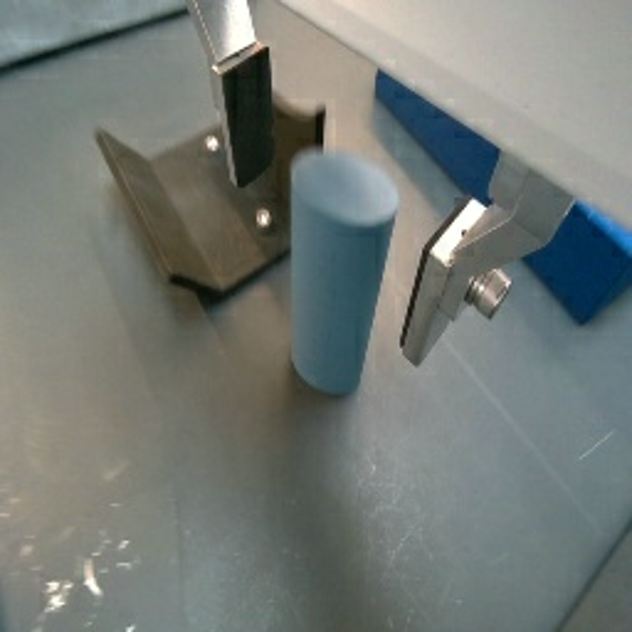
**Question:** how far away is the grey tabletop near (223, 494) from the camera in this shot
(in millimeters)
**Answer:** The grey tabletop near (223, 494) appears at a camera distance of 193 millimeters.

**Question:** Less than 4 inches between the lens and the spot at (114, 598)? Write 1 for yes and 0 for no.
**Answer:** 0

